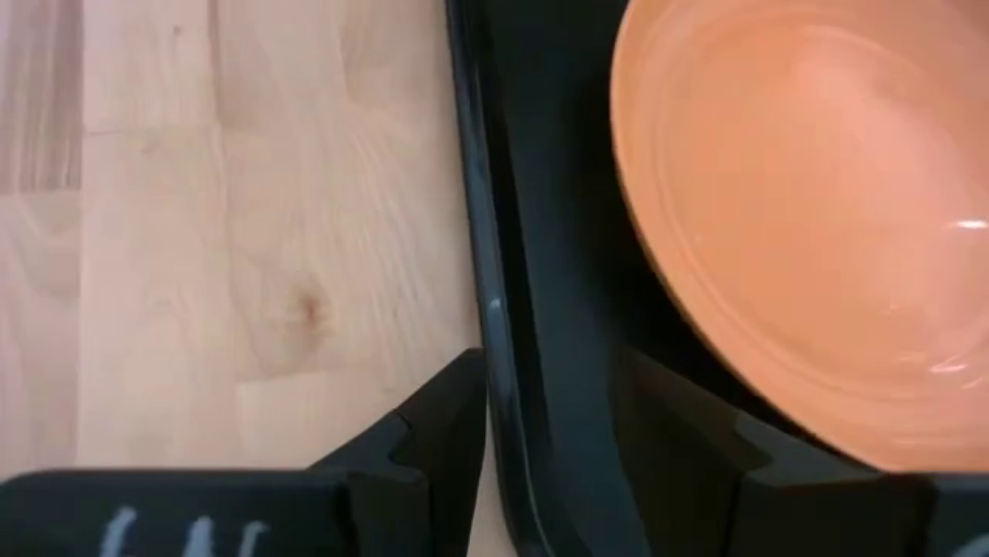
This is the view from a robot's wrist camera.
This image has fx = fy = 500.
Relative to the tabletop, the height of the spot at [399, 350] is 0 millimetres.
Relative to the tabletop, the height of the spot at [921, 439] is 16 millimetres.
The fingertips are 70 millimetres off the tabletop.
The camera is 177 millimetres above the tabletop.
